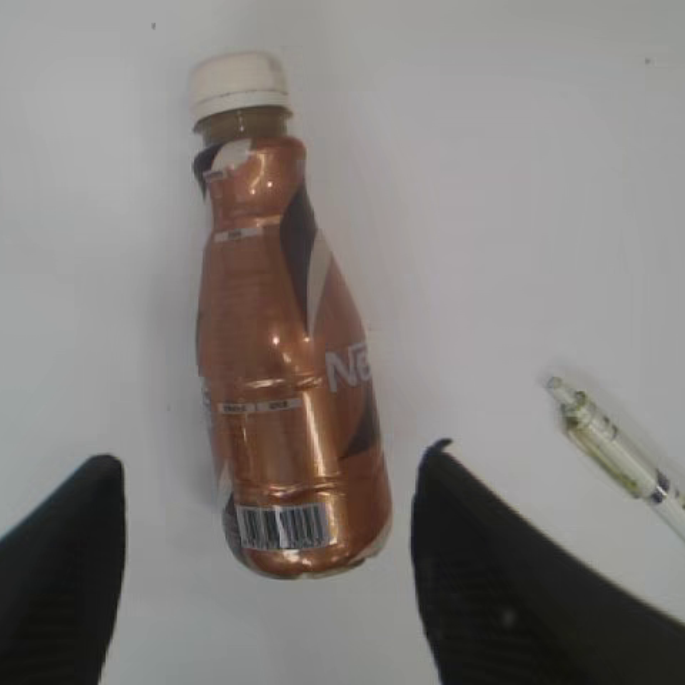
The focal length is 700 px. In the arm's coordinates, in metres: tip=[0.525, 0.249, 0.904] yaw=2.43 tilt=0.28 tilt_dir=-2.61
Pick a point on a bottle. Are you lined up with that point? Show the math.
Bottle: at (280, 334)
Going straight down, the gripper lands at: (238, 392)
Offset right in the picture ≈ 0.012 m
Offset up in the picture ≈ 0.018 m
Picture right, in the arm's axes = (cos(yaw), sin(yaw)) = (cos(2.43), sin(2.43)) = (-0.757, 0.653)
Picture up, in the arm's axes = (-sin(yaw), cos(yaw)) = (-0.653, -0.757)
Move = offset right · picture right + offset up · picture up = 0.012 · (-0.757, 0.653) + 0.018 · (-0.653, -0.757) = (-0.021, -0.006) m
Goal = tip + move = (0.525, 0.249) + (-0.021, -0.006) = (0.504, 0.243) m
Distance to move = √((-0.021)² + (-0.006)²) = 0.022 m
Lined up (within 0.02 m)? 0.022 ≥ 0.02, so no
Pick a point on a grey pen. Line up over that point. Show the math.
Grey pen: at (594, 434)
Going straight down, the gripper lands at: (238, 392)
Offset right in the picture ≈ 0.138 m
Offset up in the picture ≈ -0.026 m
Picture right, in the arm's axes = (cos(yaw), sin(yaw)) = (cos(2.43), sin(2.43)) = (-0.757, 0.653)
Picture up, in the arm's axes = (-sin(yaw), cos(yaw)) = (-0.653, -0.757)
Move = offset right · picture right + offset up · picture up = 0.138 · (-0.757, 0.653) + (-0.026) · (-0.653, -0.757) = (-0.087, 0.110) m
Goal = tip + move = (0.525, 0.249) + (-0.087, 0.110) = (0.438, 0.359) m
Distance to move = √((-0.087)² + 0.110²) = 0.140 m
Lined up to begin with (within 0.02 m)? 0.140 ≥ 0.02, so no
